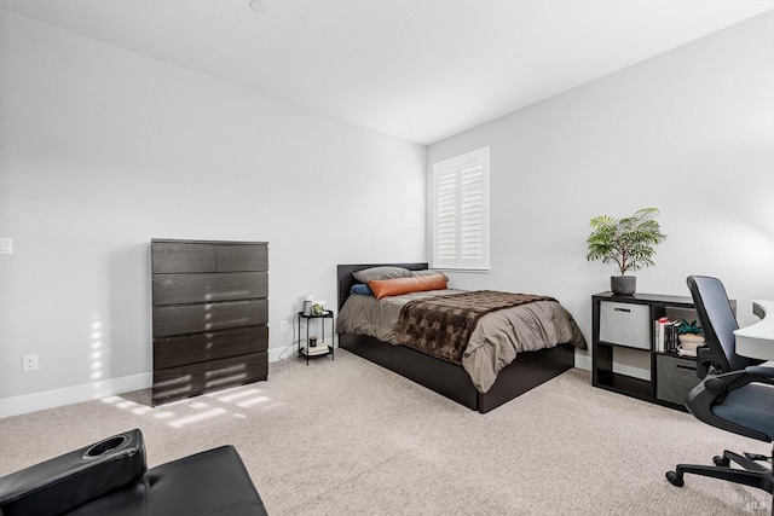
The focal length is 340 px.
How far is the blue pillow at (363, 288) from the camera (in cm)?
391.6
